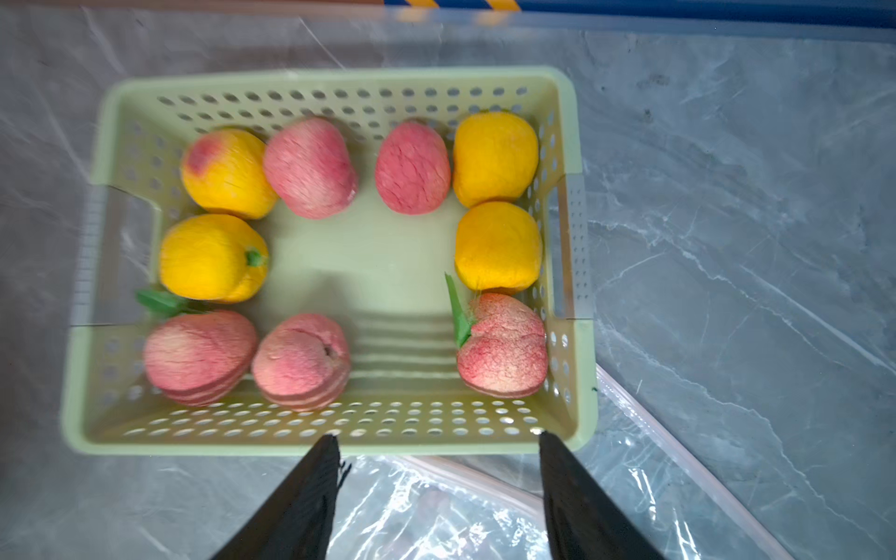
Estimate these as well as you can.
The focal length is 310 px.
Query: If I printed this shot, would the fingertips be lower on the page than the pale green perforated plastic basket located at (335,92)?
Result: Yes.
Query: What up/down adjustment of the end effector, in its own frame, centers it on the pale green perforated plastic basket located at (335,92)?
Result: You'd move 9.5 cm up.
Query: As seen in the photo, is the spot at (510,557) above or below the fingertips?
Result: In the photo, the spot at (510,557) is below the fingertips.
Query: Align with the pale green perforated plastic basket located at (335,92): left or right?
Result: My answer: left.
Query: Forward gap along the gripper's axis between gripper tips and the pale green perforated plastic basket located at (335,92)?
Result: 17.7 cm along the approach axis.
